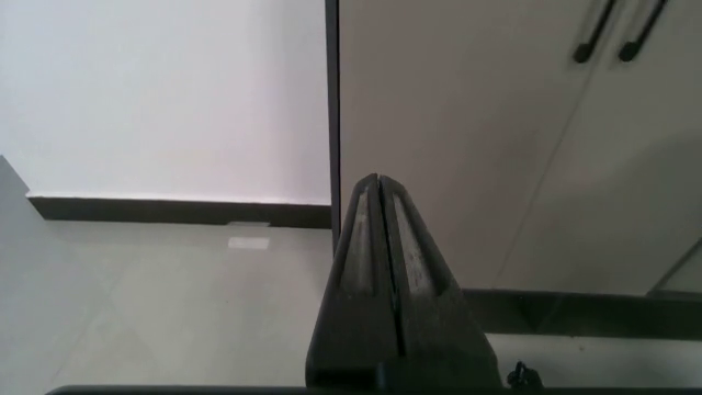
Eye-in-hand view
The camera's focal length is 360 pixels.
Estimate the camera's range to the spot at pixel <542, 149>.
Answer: About 9.7in
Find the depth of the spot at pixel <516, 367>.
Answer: About 13.2in
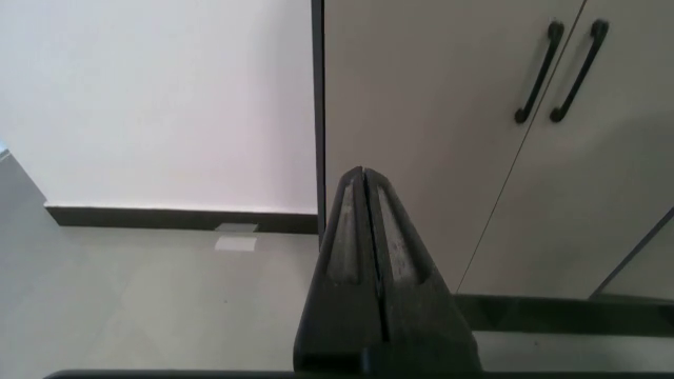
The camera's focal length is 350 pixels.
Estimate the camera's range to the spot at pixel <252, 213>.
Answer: About 18.4in
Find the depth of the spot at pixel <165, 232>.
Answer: About 19.3in
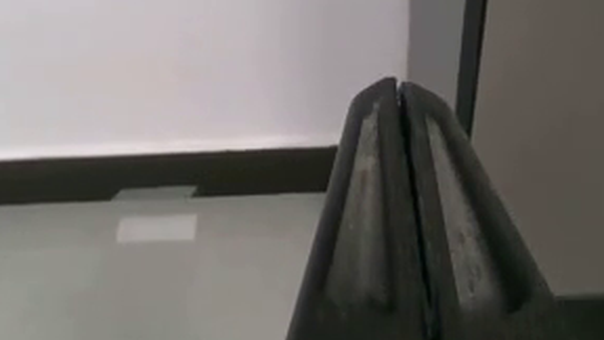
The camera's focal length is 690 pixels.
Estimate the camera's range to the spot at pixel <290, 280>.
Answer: About 16.9in
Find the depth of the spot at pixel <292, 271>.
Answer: About 17.0in
